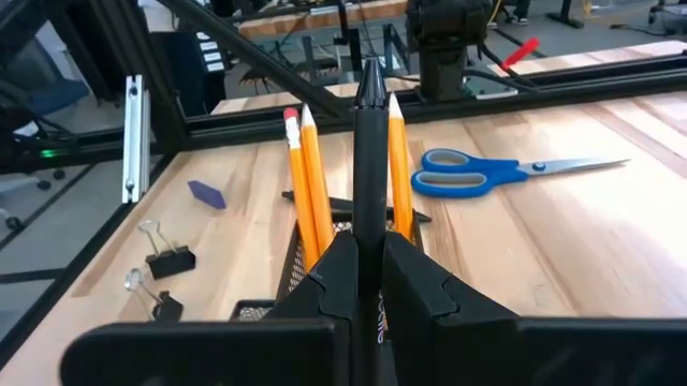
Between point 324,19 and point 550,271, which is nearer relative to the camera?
point 550,271

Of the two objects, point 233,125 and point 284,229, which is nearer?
point 284,229

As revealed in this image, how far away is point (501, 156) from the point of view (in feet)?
1.147

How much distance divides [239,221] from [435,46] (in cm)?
28.7

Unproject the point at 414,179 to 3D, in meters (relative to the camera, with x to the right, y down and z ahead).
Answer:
(0.067, -0.010, 0.323)

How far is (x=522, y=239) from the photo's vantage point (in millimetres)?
257

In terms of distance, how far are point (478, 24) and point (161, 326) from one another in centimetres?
42.2

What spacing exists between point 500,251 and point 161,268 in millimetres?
259

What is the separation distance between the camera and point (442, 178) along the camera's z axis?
1.053 feet

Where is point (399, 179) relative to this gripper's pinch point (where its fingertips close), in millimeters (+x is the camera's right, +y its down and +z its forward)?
(13, -23, 32)

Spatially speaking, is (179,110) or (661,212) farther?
(179,110)

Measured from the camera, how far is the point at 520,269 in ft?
0.773

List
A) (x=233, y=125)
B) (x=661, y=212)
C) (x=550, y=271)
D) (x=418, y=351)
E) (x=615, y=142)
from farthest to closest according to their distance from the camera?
1. (x=233, y=125)
2. (x=615, y=142)
3. (x=661, y=212)
4. (x=550, y=271)
5. (x=418, y=351)

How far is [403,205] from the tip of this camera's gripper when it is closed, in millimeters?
35

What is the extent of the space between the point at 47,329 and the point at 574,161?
0.454 meters

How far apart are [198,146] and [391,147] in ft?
1.252

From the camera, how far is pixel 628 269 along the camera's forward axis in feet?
0.733

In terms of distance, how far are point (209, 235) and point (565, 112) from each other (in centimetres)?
41.1

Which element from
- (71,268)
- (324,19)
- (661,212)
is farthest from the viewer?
(324,19)

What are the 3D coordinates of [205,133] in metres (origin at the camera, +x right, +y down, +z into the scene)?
(-0.182, -0.076, 0.465)

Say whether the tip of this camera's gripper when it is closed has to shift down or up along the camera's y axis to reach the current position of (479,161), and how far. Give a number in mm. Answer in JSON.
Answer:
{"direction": "up", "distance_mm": 46}

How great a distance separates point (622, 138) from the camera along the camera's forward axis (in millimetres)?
343

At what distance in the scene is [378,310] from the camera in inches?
3.91

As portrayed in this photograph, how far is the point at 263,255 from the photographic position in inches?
11.14

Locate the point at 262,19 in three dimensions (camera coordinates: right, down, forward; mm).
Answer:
(-305, -655, 1337)

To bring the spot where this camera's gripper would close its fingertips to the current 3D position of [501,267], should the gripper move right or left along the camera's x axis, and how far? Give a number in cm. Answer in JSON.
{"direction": "right", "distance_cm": 10.0}

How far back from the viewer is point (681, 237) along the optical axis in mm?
238
